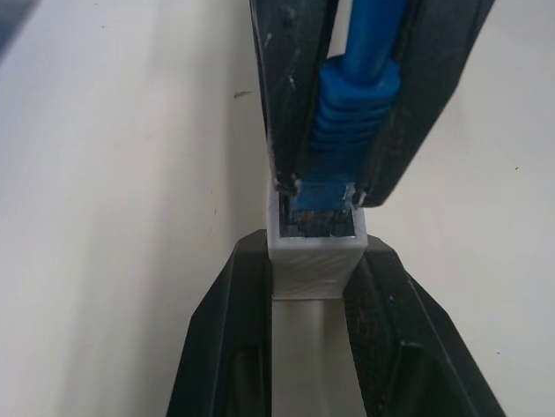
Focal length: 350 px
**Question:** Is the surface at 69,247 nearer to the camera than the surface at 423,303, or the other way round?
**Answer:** The surface at 423,303 sits closer.

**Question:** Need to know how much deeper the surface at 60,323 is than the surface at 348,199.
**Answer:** It's 3.2 cm deeper.

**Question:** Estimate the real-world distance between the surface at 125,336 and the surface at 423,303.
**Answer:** They're about 7.9 cm apart.

